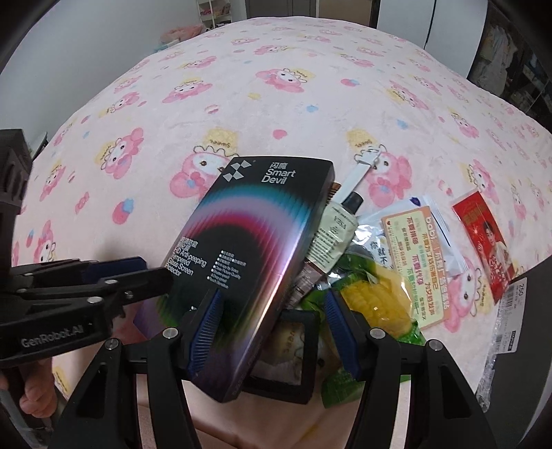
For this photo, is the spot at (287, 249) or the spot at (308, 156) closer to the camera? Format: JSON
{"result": "spot at (287, 249)"}
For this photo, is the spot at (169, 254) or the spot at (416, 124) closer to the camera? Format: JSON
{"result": "spot at (169, 254)"}
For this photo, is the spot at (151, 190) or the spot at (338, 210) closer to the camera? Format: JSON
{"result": "spot at (338, 210)"}
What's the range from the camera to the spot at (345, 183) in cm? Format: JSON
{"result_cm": 20}
